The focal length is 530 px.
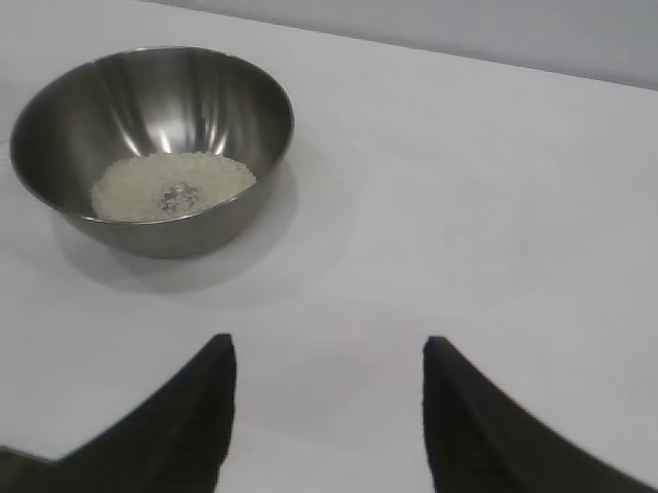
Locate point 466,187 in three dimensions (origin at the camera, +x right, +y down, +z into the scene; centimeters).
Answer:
(12.6, -4.5, 49.8)

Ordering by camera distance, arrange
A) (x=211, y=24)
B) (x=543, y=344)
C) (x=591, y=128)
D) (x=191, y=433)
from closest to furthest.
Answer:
(x=191, y=433)
(x=543, y=344)
(x=591, y=128)
(x=211, y=24)

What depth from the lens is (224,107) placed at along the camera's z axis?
19.46 inches

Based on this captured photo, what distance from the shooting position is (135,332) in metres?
0.384

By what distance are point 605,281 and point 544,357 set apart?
0.098 meters

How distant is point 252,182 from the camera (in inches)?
18.82

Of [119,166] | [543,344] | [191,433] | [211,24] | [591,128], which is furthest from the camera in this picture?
[211,24]

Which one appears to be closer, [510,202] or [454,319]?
[454,319]

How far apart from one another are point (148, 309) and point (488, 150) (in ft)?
1.169

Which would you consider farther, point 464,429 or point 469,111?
point 469,111

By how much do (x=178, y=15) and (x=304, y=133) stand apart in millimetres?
288

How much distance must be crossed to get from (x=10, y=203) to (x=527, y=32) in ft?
1.922

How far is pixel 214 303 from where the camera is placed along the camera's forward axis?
1.321ft

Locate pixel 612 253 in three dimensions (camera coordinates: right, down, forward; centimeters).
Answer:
(23.8, 1.5, 45.2)

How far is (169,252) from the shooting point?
39.8 cm

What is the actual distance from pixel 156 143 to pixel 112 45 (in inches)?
8.53

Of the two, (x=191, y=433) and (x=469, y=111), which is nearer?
(x=191, y=433)

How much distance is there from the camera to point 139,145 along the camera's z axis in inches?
19.46

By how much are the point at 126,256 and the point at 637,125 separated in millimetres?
534

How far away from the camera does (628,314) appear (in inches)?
16.20

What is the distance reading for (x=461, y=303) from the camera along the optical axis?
16.18 inches

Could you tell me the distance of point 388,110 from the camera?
0.573 metres

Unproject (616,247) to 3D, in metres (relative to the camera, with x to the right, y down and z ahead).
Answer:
(0.244, 0.010, 0.457)
